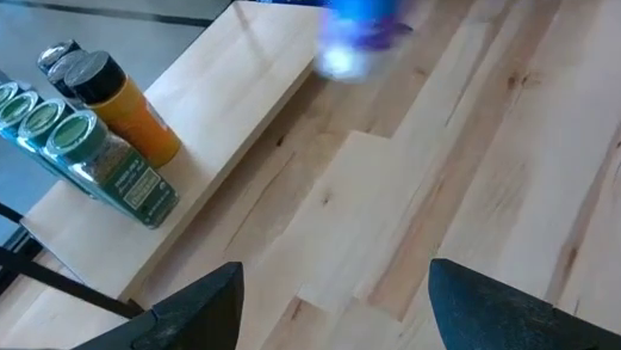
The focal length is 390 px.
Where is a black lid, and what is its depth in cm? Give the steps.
Pixel: (94, 78)
Endpoints: (77, 97), (114, 60)
Apparent size = √((114 - 77)² + (97 - 60)²) = 52 px
Actual size ≈ 4.4 cm
Depth = focal length × actual size / apparent size = 390 × 4.4 / 52 = 33.0 cm
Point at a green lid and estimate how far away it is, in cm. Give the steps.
Pixel: (81, 133)
Endpoints: (60, 155), (97, 118)
Apparent size = √((97 - 60)² + (155 - 118)²) = 52 px
Actual size ≈ 3.7 cm
Depth = focal length × actual size / apparent size = 390 × 3.7 / 52 = 27.8 cm
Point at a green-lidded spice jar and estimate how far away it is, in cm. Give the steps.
Pixel: (101, 159)
Endpoints: (61, 124), (167, 213)
Apparent size = √((167 - 61)² + (213 - 124)²) = 138 px
Actual size ≈ 10.9 cm
Depth = focal length × actual size / apparent size = 390 × 10.9 / 138 = 30.8 cm
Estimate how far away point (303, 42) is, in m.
0.440
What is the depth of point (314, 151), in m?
0.406
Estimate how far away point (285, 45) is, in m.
0.448
